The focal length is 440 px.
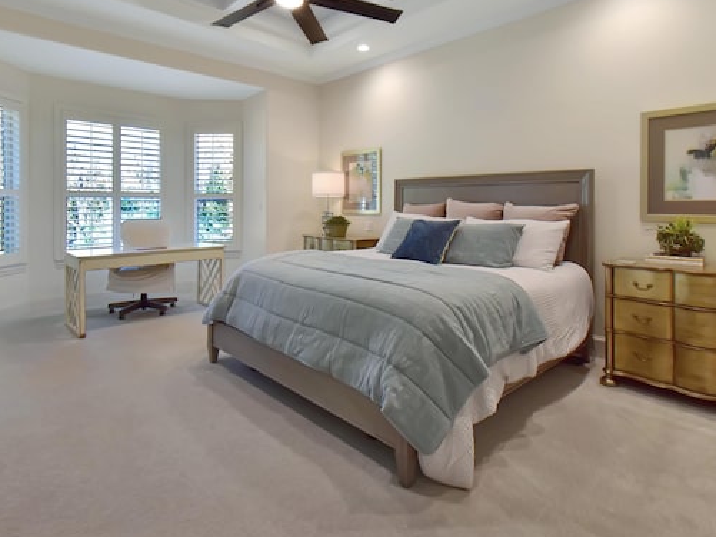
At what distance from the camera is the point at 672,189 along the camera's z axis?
9.59 ft

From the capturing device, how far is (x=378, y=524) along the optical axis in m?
1.65

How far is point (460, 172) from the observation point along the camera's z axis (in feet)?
14.1

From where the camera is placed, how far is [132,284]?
480cm

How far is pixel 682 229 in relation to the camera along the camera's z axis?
272 centimetres

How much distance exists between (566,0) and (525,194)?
158 centimetres

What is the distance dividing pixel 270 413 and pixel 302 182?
394 centimetres

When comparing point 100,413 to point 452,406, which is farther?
point 100,413

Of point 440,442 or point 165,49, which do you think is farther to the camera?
point 165,49

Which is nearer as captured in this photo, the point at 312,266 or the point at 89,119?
the point at 312,266

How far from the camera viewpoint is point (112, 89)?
5.66 m

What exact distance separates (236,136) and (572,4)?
4515 millimetres

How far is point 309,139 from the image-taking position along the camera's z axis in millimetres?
5987

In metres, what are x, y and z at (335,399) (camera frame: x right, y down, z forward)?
(-0.11, 0.66, 2.26)

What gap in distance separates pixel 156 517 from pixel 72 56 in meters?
4.60

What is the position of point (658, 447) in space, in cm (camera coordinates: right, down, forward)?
(148, 88, 210)

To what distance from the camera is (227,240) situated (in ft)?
21.1

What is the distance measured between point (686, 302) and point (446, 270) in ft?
4.65

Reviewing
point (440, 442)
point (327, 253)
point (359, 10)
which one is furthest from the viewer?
point (327, 253)

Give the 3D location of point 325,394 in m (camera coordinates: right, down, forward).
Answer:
(-0.17, 0.66, 2.33)

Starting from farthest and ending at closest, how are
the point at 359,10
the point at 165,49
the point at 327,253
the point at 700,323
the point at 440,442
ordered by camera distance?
the point at 165,49 > the point at 327,253 > the point at 359,10 > the point at 700,323 > the point at 440,442

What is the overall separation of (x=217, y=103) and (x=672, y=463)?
20.9 feet

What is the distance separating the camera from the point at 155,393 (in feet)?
9.45
